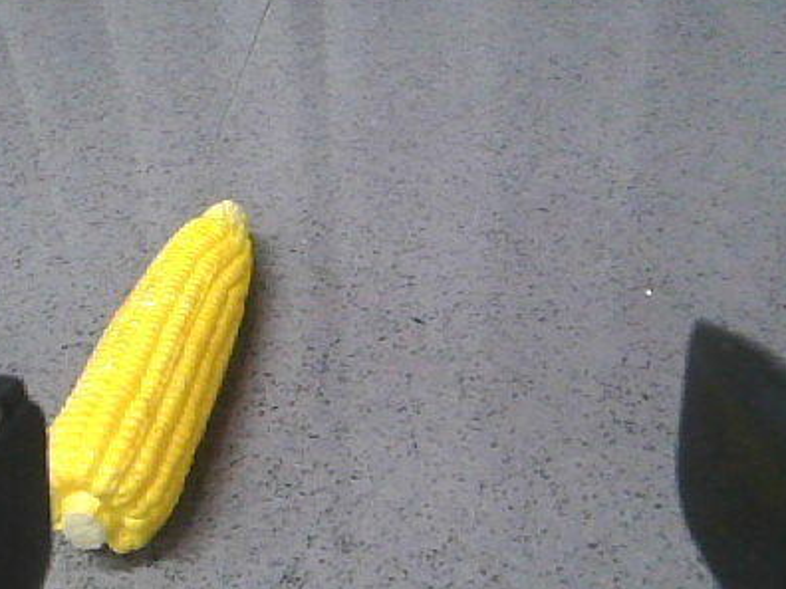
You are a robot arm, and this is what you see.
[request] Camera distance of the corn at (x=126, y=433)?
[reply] ~332mm
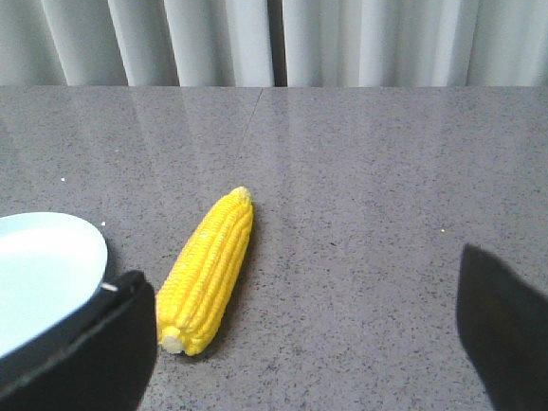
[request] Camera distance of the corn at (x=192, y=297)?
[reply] ~331mm
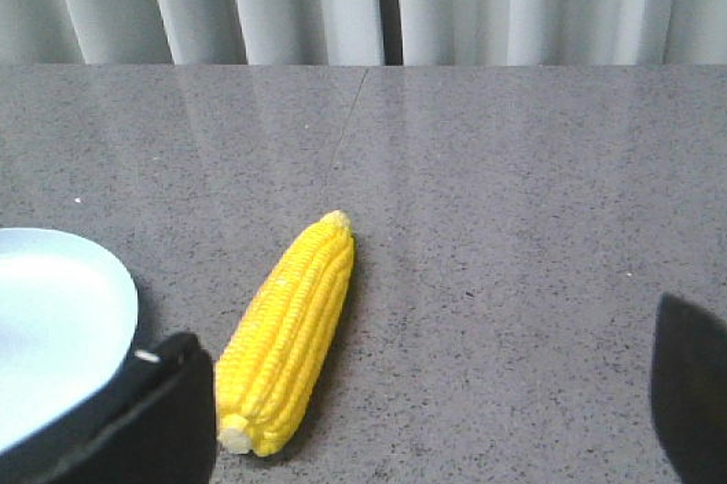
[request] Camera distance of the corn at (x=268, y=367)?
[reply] ~333mm
